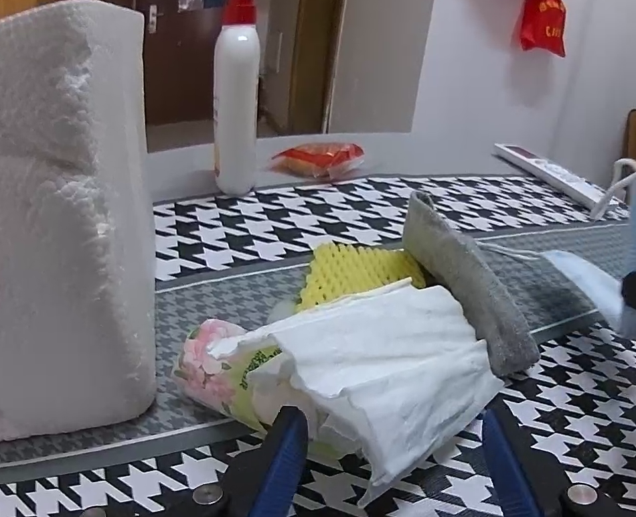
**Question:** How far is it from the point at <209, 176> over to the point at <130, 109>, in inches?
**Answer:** 8 in

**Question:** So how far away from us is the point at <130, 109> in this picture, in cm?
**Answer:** 18 cm

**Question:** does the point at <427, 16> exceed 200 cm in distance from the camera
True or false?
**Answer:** False

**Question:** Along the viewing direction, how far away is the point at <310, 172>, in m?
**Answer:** 0.39 m

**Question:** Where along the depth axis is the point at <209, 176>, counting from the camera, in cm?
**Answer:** 39 cm

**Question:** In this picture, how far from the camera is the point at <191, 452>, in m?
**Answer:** 0.15 m

